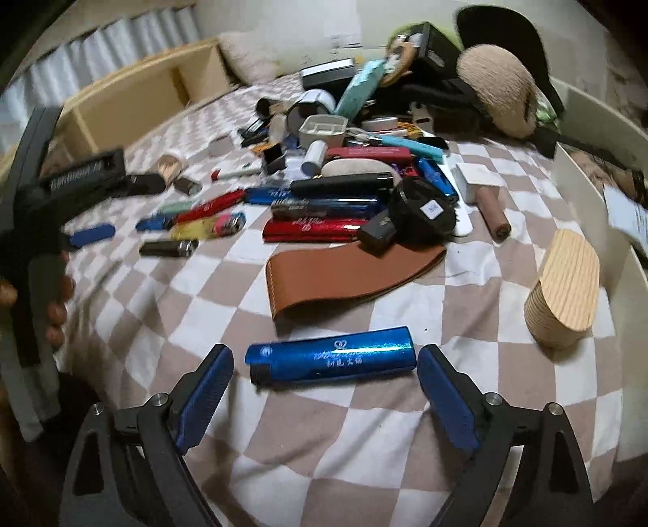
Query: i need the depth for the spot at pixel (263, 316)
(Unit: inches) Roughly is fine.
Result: The spot at pixel (263, 316) is at a depth of 6 in.
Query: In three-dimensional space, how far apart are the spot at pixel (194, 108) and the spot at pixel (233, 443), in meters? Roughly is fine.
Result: The real-world distance between the spot at pixel (194, 108) and the spot at pixel (233, 443) is approximately 1.04 m.
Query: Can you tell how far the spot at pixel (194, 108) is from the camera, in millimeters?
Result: The camera sees the spot at pixel (194, 108) at a depth of 688 mm.
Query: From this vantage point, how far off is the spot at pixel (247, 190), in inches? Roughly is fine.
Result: The range from the camera to the spot at pixel (247, 190) is 9 in.
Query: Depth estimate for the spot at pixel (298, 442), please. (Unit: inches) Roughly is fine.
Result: From where the picture was taken, the spot at pixel (298, 442) is about 4 in away.
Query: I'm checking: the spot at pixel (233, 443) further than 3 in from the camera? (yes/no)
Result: yes
